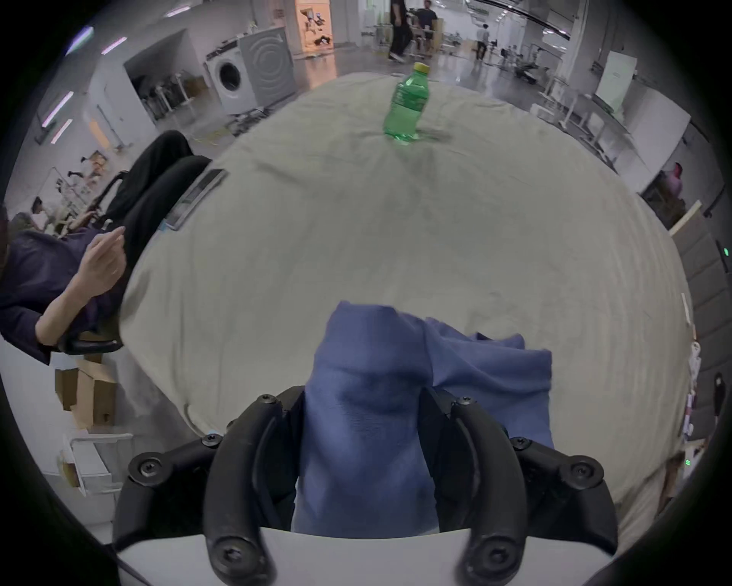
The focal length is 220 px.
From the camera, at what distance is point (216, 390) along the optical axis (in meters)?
0.186

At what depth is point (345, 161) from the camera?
1.028 ft

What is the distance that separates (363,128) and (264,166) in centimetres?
21.2

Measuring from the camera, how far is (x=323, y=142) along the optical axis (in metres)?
0.343

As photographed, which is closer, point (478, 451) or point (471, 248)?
point (478, 451)

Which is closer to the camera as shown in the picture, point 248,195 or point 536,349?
point 536,349

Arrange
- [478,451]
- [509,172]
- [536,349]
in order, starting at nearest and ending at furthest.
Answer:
[478,451]
[536,349]
[509,172]

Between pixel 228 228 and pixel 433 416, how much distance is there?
1.102ft

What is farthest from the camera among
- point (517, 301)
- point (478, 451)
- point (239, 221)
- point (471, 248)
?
point (239, 221)

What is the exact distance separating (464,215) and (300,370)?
0.274 metres

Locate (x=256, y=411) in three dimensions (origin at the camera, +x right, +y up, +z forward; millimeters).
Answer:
(-47, -50, 76)

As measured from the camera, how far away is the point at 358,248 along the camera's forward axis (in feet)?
0.808

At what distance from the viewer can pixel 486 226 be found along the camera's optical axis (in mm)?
257

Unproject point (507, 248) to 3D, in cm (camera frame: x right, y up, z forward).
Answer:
(18.6, 6.0, 24.3)

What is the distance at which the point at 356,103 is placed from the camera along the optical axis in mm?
428

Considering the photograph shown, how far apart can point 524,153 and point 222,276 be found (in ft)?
2.083

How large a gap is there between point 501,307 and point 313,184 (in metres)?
0.303

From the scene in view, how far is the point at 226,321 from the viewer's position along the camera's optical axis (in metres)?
0.216

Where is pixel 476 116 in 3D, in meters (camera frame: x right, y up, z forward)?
(0.301, 0.485, 0.409)

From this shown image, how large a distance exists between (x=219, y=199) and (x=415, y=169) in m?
0.336

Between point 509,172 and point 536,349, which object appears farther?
point 509,172

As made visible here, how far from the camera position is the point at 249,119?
1.286 metres

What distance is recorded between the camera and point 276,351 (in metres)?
0.203
